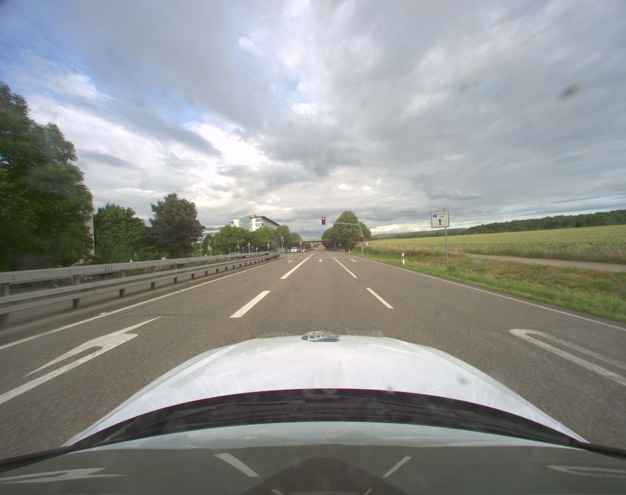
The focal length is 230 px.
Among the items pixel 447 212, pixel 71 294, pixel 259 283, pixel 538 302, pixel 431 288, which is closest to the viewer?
pixel 71 294

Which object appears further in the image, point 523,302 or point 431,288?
point 431,288

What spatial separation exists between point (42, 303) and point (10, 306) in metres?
0.47

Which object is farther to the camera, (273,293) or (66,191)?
(66,191)

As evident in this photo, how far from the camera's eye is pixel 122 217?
45246 millimetres

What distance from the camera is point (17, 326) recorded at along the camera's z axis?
451 cm

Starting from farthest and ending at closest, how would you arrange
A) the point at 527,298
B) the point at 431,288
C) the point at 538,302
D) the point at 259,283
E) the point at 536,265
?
1. the point at 536,265
2. the point at 259,283
3. the point at 431,288
4. the point at 527,298
5. the point at 538,302

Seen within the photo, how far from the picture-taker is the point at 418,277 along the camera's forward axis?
36.0 ft

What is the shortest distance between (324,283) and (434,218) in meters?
8.73

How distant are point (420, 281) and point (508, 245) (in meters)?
15.7

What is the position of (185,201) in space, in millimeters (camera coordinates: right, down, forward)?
(-17542, -5813, 31075)

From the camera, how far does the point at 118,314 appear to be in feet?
18.6

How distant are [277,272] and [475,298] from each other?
10.3 meters

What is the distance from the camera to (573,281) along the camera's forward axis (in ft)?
29.0

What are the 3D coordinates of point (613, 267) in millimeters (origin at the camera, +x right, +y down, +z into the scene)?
(12616, 913, 9973)

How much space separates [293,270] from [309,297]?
8472 mm

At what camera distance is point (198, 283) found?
10247mm

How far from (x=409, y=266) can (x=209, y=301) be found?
13.9m

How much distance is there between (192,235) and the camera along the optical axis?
103 feet

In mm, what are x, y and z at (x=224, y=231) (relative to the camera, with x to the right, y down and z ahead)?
(-30510, -4649, 76601)

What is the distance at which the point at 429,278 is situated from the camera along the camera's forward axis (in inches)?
427

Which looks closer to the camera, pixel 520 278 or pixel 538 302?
pixel 538 302

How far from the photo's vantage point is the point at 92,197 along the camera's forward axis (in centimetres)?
1631
